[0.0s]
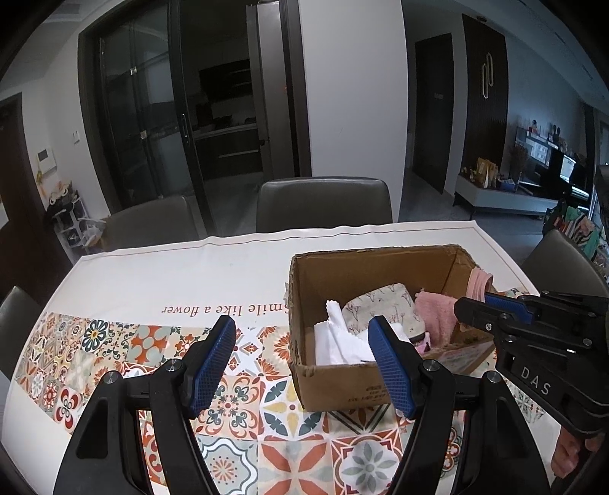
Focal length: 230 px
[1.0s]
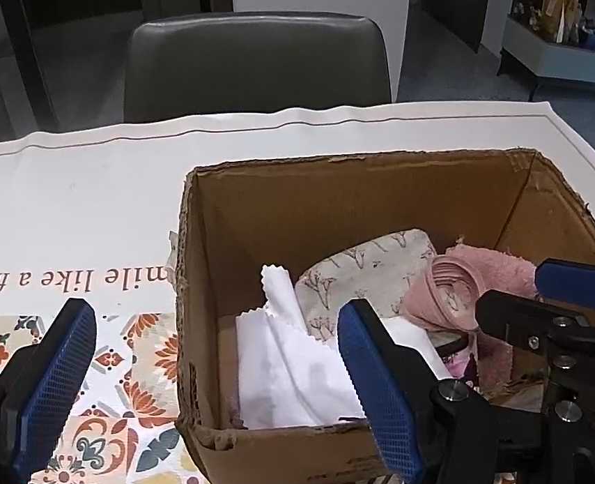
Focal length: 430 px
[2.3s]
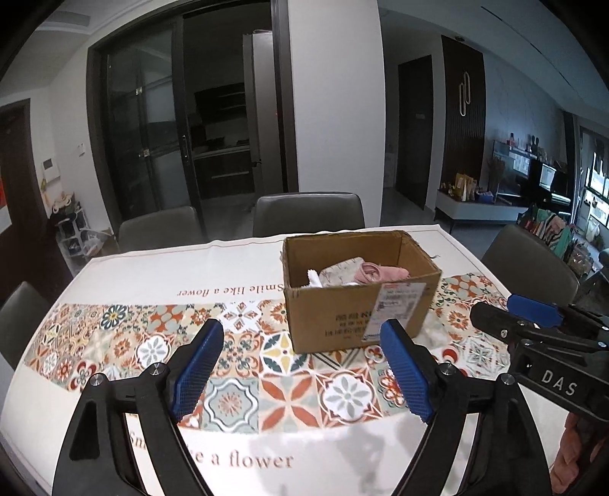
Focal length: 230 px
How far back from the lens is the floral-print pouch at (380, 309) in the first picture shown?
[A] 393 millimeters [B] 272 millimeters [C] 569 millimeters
B
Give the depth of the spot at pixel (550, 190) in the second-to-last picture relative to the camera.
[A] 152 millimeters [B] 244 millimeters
B
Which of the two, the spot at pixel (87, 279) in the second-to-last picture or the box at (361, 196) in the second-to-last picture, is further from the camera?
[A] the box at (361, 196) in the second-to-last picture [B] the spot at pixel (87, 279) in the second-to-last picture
B
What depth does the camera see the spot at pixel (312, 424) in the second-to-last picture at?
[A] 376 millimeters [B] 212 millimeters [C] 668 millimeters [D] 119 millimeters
B
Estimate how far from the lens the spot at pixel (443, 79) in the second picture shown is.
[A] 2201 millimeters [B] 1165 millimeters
A
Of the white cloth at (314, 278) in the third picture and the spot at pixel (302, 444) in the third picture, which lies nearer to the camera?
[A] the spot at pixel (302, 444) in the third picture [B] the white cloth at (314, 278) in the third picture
A
